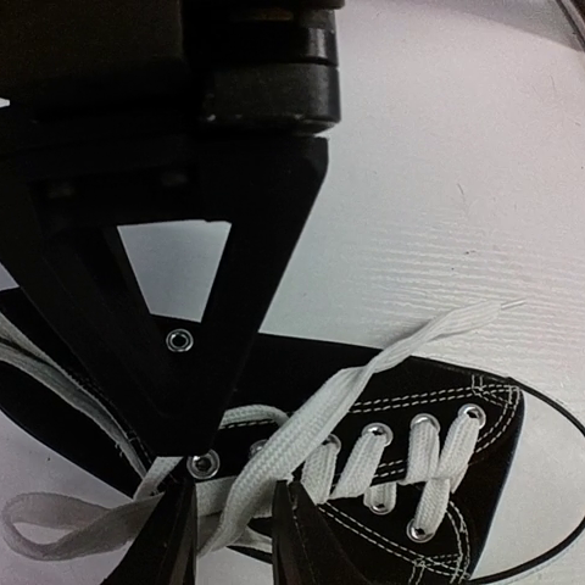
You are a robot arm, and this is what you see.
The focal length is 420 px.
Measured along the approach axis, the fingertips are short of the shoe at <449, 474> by 8 mm.
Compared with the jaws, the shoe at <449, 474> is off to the right.
